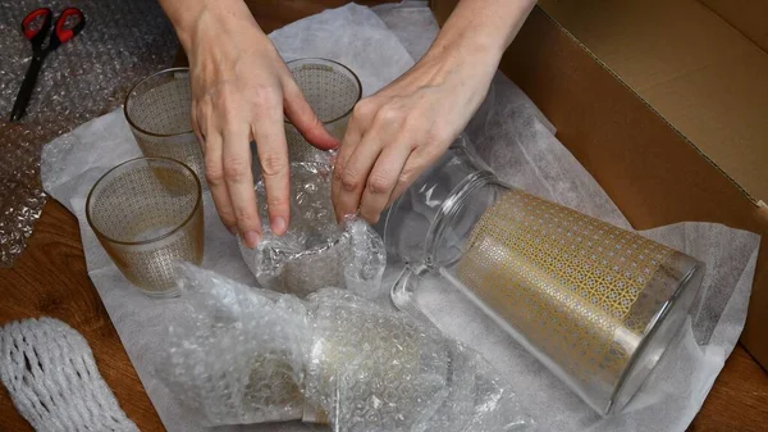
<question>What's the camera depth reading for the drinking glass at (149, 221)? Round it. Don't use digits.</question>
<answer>eighty-nine centimetres</answer>
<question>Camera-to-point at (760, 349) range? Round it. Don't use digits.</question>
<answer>eighty-four centimetres</answer>
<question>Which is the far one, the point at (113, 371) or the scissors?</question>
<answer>the scissors</answer>
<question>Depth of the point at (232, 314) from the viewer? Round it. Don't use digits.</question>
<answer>seventy-three centimetres</answer>
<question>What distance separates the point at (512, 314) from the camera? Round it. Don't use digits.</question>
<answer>eighty-three centimetres</answer>
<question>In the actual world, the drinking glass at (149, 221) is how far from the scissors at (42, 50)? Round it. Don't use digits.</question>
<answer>twenty-eight centimetres</answer>
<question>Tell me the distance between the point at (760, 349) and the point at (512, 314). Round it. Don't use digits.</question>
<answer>nineteen centimetres</answer>
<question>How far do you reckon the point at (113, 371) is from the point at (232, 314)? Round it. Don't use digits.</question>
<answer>sixteen centimetres</answer>
